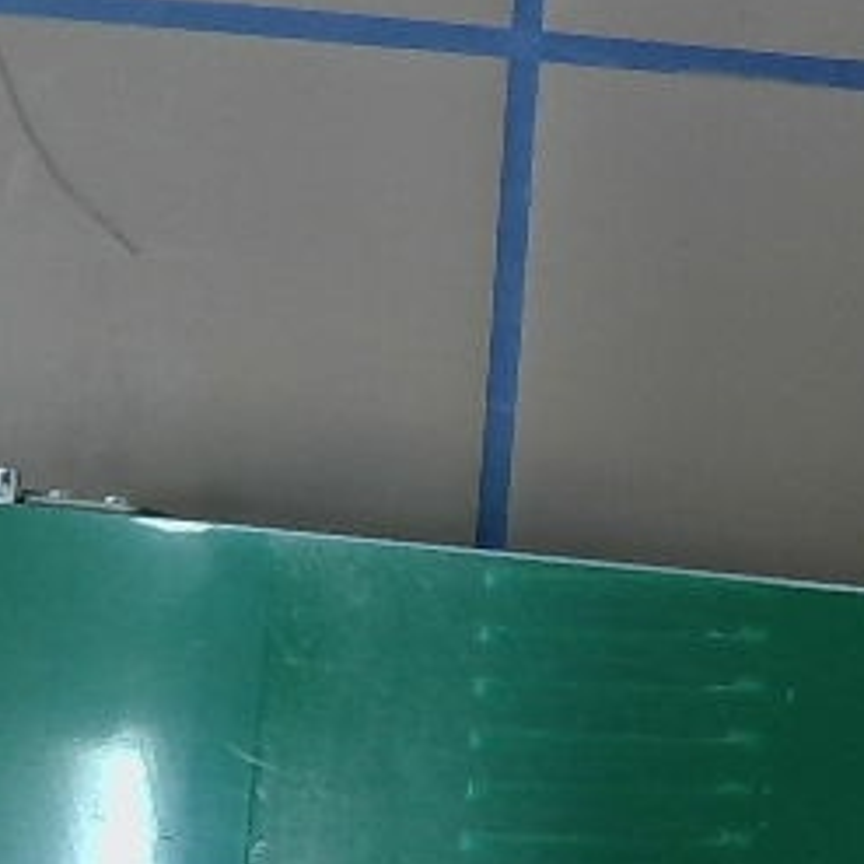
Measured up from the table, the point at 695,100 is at 0 in.
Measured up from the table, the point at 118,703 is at 3 in.
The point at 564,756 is 3 in above the table.
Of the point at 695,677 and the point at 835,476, the point at 835,476 is lower.
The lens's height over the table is 21 in.
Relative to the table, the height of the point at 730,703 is 3 in.
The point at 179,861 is 3 in above the table.
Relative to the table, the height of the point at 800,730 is 3 in.
